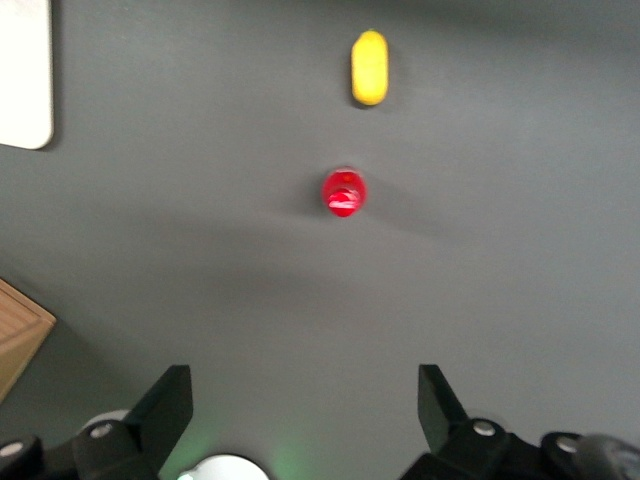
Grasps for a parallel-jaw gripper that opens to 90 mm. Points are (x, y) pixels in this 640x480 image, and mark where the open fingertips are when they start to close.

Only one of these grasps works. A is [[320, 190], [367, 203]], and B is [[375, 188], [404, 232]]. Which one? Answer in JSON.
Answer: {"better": "A", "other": "misses"}

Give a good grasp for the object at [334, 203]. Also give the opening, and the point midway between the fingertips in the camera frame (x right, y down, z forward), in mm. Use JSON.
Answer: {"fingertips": [[316, 193], [369, 190]], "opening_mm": 55, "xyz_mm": [19, -50, 400]}

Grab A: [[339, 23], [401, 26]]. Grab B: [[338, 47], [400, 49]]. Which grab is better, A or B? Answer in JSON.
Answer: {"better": "B", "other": "slips"}

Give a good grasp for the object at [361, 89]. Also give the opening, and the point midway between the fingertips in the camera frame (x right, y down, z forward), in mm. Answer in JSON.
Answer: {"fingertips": [[344, 70], [393, 69]], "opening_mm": 62, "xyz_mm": [56, -215, 483]}

